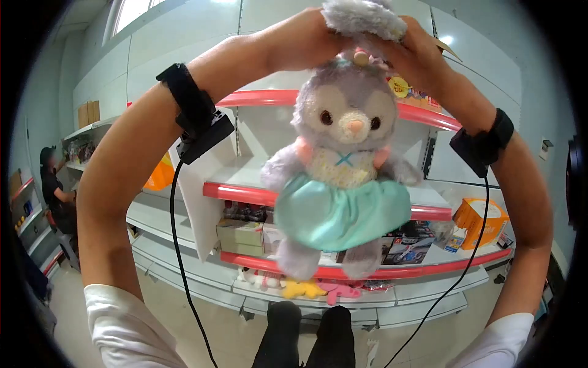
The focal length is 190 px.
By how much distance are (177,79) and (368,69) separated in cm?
21.0

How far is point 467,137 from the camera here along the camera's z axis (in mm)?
166

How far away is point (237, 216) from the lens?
0.72 m

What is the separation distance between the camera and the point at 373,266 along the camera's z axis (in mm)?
262

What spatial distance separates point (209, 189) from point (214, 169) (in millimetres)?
105

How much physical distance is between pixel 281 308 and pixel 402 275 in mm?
527

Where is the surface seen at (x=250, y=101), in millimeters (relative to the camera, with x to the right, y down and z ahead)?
(-192, -352, 746)

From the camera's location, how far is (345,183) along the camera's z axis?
0.24 metres

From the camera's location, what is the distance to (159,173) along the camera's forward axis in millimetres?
535

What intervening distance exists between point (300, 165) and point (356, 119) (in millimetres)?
112

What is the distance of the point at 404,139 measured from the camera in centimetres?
72.9

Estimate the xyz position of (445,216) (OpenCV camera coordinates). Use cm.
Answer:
(53.6, 11.7, 50.2)

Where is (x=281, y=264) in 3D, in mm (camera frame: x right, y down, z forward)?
(-19, 120, 263)

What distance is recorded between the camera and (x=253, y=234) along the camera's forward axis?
25.50 inches

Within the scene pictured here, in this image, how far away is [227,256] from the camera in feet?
2.36

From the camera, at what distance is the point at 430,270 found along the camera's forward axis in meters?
0.63
